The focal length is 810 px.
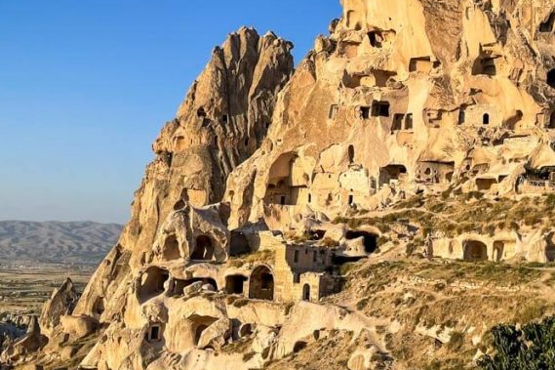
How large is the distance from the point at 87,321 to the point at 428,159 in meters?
29.2

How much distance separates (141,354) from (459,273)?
644 inches

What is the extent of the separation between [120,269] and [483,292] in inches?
2058

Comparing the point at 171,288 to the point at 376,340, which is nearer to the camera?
the point at 376,340

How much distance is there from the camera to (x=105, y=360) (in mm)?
44437

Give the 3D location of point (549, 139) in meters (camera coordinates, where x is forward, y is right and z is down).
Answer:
(58.16, 19.70, -3.32)

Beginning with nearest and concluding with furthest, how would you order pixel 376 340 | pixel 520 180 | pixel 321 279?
pixel 376 340, pixel 321 279, pixel 520 180

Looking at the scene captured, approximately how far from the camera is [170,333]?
4391 centimetres

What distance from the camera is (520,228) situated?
46517 millimetres

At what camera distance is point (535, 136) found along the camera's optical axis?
59.9 metres

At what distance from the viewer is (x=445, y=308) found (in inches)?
1262

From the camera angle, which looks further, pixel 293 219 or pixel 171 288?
pixel 293 219

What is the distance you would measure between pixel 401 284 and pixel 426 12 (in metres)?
38.0

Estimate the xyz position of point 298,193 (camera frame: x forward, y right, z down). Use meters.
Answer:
(75.72, 2.02, 0.81)

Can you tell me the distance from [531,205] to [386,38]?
31791mm

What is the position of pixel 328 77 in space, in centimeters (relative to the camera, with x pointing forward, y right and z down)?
(7788, 491, -1038)

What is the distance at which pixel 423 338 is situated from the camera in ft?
99.8

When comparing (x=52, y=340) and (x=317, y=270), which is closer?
(x=317, y=270)

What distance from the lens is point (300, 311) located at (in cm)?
3678

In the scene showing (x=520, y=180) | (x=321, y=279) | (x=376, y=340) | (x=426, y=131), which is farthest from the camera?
(x=426, y=131)

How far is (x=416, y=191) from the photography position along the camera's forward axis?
195ft

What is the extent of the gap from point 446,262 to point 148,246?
42.8m

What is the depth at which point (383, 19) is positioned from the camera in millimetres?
76286
